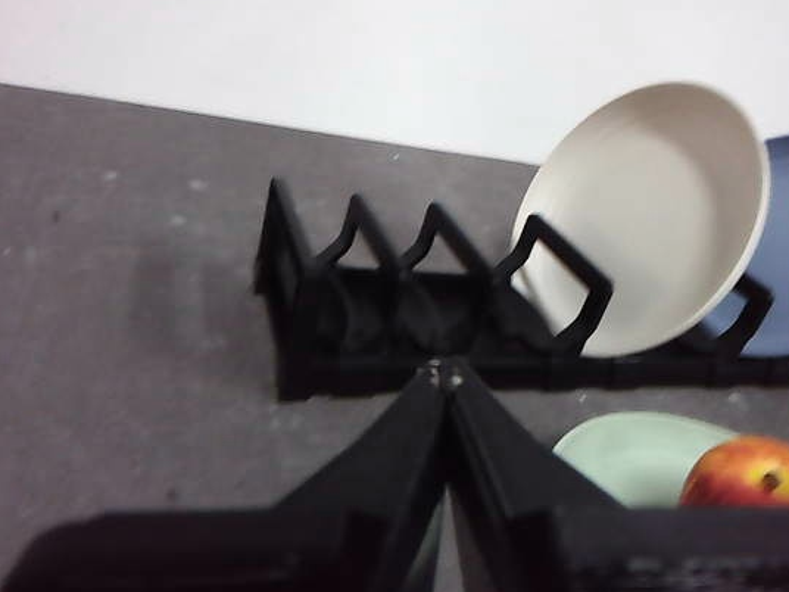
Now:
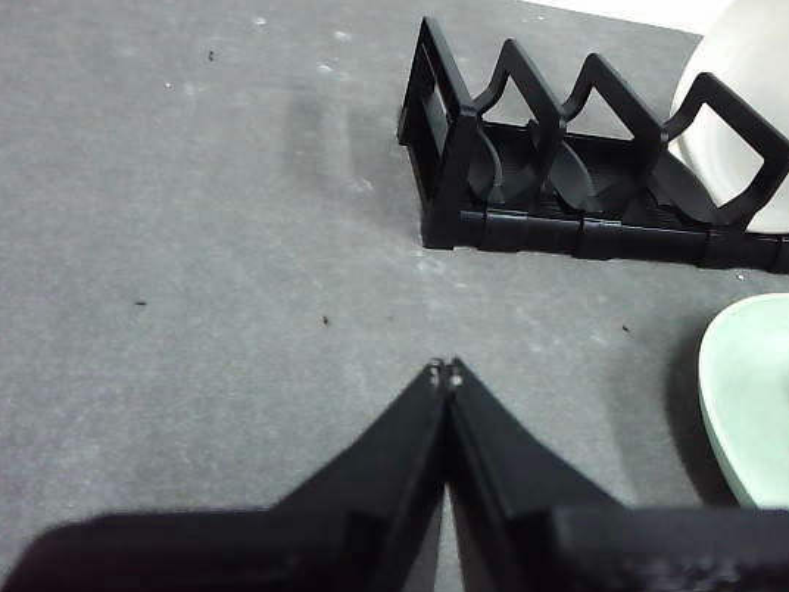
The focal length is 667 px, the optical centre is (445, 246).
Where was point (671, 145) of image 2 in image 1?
[513, 278]
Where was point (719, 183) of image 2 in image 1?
[554, 312]
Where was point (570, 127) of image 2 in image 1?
[420, 268]
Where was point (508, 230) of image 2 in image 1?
[361, 376]
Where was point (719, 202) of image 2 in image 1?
[555, 331]
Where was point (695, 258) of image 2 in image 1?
[541, 384]
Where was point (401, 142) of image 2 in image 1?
[256, 292]
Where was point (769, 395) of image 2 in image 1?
hidden
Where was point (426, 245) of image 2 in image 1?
[281, 398]
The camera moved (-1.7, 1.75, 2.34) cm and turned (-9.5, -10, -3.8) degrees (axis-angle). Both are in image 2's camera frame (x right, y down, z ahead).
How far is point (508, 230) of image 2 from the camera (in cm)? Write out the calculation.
In image 1: (361, 376)
Lens distortion: small
Without the rotation = (361, 376) rotated by (9.5, 10, 3.8) degrees = (474, 261)
Shift in x = 474 - 508 = -34 px
Pixels from centre = 474 - 445 = 29 px
Depth = (focal length · move right - pixels from centre · move ahead) / shift = (667 · (-1.7) - 29 · 2.34) / (-34) = (-1133.9 - 67.86) / (-34) = -1201.76 / (-34) = 35.3 cm
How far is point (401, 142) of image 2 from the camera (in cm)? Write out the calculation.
In image 1: (256, 292)
Lens distortion: small
Without the rotation = (256, 292) rotated by (9.5, 10, 3.8) degrees = (378, 173)
Shift in y = 173 - 142 = 31 px
Pixels from centre = 173 - 246 = -73 px
Depth = (focal length · move down - pixels from centre · move ahead) / shift = (667 · 1.75 - (-73) · 2.34) / 31 = (1167.25 - (-170.82)) / 31 = 1338.07 / 31 = 43.2 cm
